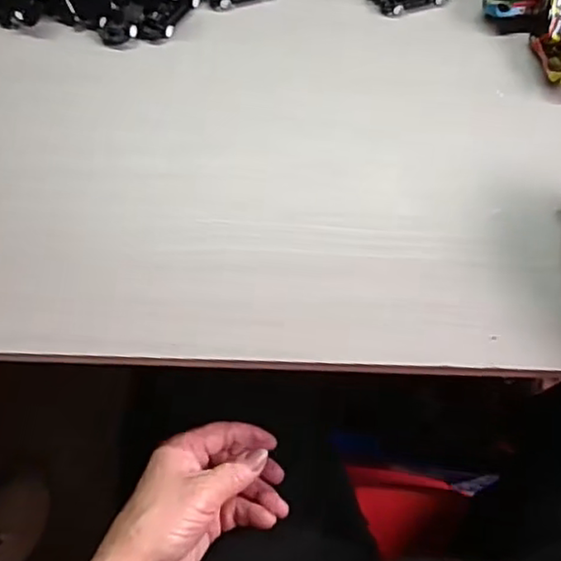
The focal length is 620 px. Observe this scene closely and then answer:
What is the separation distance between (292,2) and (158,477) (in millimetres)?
382

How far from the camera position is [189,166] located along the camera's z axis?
0.49 m

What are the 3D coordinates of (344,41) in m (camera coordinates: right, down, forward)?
(0.054, -0.200, 0.500)

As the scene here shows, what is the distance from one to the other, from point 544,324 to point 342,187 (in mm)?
180

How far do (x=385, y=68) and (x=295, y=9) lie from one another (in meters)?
0.09

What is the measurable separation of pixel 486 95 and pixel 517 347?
19.7cm

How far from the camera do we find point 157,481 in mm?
419

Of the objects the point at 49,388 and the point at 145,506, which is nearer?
the point at 145,506

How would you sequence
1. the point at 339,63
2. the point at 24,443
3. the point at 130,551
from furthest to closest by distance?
the point at 24,443
the point at 339,63
the point at 130,551

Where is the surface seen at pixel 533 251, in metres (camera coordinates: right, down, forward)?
(0.179, -0.021, 0.424)

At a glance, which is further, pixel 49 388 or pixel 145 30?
pixel 49 388

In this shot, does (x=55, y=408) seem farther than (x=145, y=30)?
Yes

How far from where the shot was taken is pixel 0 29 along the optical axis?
0.51 m

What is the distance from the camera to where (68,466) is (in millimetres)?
1089

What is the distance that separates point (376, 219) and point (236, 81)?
0.16 m

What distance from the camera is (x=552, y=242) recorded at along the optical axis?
16.42 inches

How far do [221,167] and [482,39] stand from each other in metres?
0.24

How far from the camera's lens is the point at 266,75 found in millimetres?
500

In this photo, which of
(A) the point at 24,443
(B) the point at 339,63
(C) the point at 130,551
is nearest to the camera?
(C) the point at 130,551

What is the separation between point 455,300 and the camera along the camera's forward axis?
44.2 centimetres

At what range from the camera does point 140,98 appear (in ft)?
1.65

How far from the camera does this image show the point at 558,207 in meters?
0.42

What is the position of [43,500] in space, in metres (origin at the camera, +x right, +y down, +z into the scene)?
(-0.367, 0.339, 1.061)
